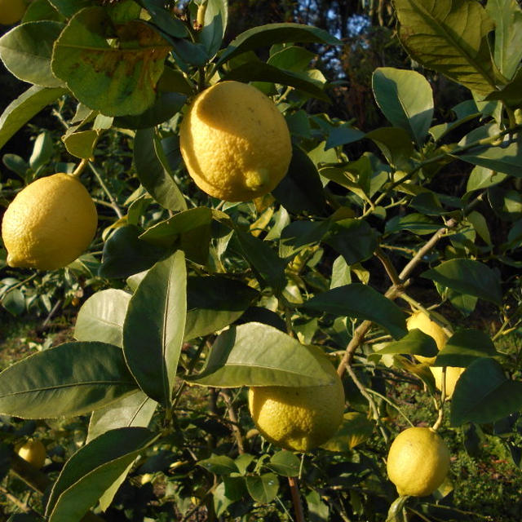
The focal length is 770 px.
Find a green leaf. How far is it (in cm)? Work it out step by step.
Position in the image: (157, 327)
Opposite edges: (149, 395), (175, 252)
Apparent size = sqrt((175 - 149)^2 + (395 - 252)^2) = 145 px
Real size ≈ 9.1 cm
Depth = focal length * real size / apparent size = 770 * 9.1 / 145 = 48.3 cm
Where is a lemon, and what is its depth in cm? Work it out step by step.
Position in the image: (235, 142)
Opposite edges: (214, 85), (255, 196)
Apparent size = sqrt((255 - 214)^2 + (196 - 85)^2) = 118 px
Real size ≈ 7.4 cm
Depth = focal length * real size / apparent size = 770 * 7.4 / 118 = 48.3 cm
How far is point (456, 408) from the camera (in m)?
0.520
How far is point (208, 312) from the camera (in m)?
0.536
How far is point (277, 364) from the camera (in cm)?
45.2
